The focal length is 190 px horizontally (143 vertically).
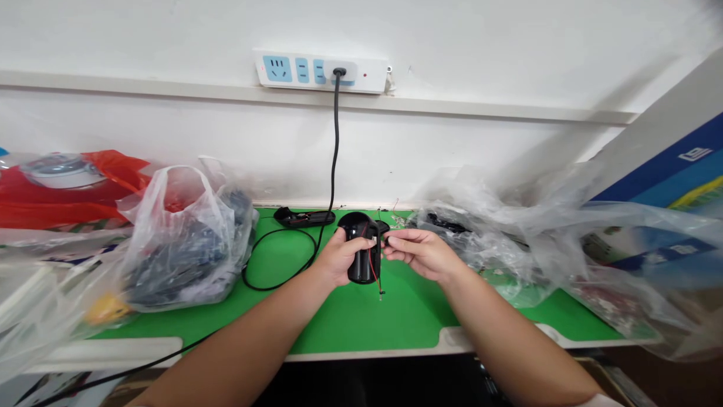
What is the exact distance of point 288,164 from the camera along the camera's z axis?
429mm

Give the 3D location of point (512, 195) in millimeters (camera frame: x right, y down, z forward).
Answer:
(413, -29, 501)

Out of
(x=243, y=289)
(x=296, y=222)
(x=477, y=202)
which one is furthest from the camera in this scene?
(x=296, y=222)

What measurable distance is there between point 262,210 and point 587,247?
31.45 inches

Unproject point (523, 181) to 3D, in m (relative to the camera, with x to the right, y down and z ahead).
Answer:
(0.417, -0.075, 0.473)

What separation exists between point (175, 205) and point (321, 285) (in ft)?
1.07

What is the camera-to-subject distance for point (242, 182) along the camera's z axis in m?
0.47

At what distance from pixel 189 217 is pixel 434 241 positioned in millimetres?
389

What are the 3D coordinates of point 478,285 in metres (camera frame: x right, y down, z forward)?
(0.163, 0.150, 0.258)

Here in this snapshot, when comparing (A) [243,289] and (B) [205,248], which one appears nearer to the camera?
(B) [205,248]

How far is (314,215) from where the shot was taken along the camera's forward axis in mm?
463

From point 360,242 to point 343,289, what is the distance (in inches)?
5.85

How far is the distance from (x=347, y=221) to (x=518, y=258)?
0.31m

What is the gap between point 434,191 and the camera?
510mm

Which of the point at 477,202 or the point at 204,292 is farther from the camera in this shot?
the point at 477,202

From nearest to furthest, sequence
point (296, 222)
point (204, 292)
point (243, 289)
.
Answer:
point (204, 292), point (243, 289), point (296, 222)

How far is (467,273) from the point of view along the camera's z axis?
263 millimetres

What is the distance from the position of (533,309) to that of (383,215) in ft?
1.18

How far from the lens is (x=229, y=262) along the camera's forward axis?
31.6cm

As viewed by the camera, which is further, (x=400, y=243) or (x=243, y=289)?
(x=243, y=289)

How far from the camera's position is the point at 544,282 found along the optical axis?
33.2cm

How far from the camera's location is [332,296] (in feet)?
1.09

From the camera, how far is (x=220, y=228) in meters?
0.31
